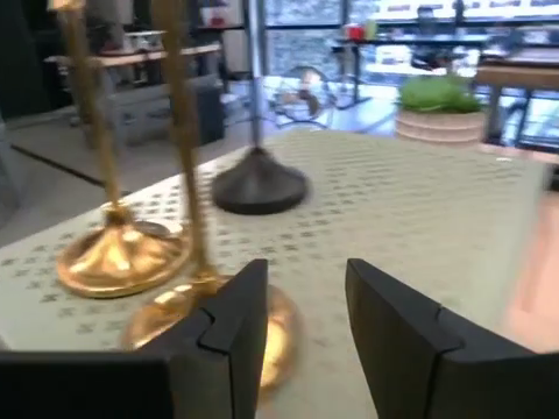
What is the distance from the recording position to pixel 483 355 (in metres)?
0.057

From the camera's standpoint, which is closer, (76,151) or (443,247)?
(443,247)

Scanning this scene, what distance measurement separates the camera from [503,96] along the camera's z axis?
1.708m

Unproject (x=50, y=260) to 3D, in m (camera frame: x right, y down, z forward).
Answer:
(-0.122, 0.027, 0.199)

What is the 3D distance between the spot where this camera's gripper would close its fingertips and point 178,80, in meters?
0.069

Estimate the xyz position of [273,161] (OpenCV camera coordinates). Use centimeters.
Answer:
(-0.4, -3.3, 26.2)

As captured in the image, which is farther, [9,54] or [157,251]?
[9,54]

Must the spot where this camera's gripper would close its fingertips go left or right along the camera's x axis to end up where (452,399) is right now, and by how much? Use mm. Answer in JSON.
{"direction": "right", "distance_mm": 17}

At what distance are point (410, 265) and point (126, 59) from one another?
130.92 inches

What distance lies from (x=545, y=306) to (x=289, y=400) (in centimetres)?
35.9

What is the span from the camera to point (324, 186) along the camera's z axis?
0.892 ft

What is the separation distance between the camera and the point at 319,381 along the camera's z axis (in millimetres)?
126

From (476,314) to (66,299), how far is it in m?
0.176

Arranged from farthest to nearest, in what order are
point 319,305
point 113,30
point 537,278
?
point 113,30 → point 537,278 → point 319,305

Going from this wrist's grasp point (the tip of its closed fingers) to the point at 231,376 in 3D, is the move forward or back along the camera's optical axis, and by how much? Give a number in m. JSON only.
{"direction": "back", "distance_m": 0.051}

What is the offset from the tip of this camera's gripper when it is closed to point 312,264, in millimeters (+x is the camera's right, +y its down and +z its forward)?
(8, 7, 77)

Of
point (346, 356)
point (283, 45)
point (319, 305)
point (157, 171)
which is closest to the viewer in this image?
point (346, 356)

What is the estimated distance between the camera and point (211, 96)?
11.829ft

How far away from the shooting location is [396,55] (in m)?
4.324

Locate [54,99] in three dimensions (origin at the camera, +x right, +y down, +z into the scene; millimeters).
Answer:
(-2768, -1351, 4575)

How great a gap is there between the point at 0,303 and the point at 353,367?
15.7 cm

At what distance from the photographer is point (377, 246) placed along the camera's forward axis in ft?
0.653

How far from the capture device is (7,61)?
419.5 cm

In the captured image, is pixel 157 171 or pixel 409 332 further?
pixel 157 171

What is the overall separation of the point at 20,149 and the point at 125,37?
1.639 meters

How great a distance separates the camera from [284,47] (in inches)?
201.39

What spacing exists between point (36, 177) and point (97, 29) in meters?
1.385
